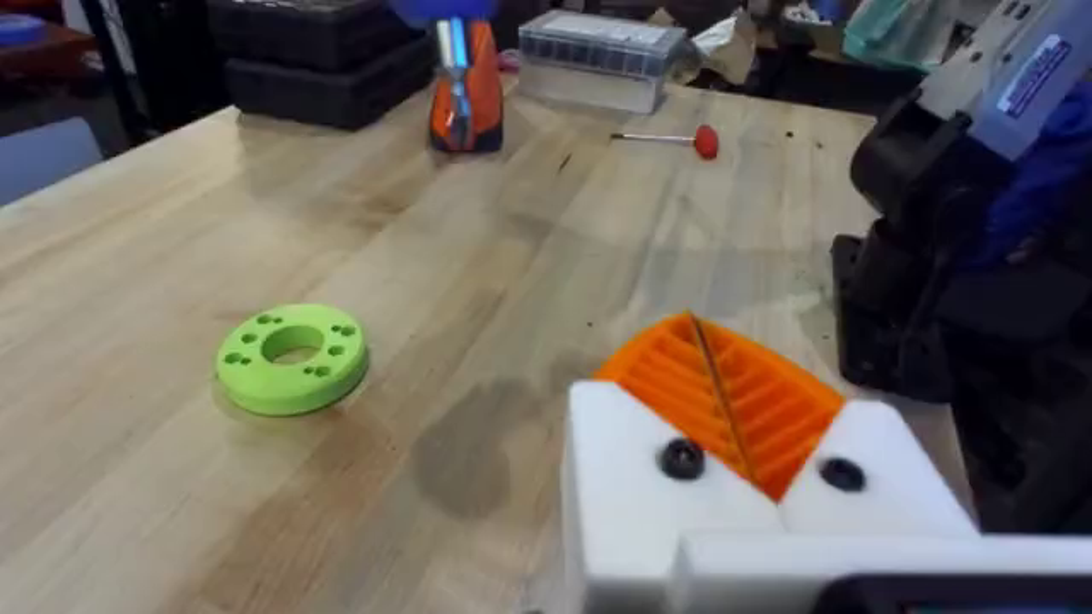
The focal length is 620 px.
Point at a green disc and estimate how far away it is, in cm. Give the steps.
Pixel: (275, 386)
Endpoints: (217, 359), (367, 359)
Span in the image = 367 - 217 = 150 px
True span ~ 8.8 cm
Distance from the camera = focal length * true span / span in the image = 620 * 8.8 / 150 = 36.4 cm
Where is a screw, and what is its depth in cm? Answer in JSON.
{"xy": [679, 457], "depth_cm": 11.3}
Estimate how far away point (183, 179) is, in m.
0.596
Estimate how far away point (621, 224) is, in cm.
57.9
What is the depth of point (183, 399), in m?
0.374
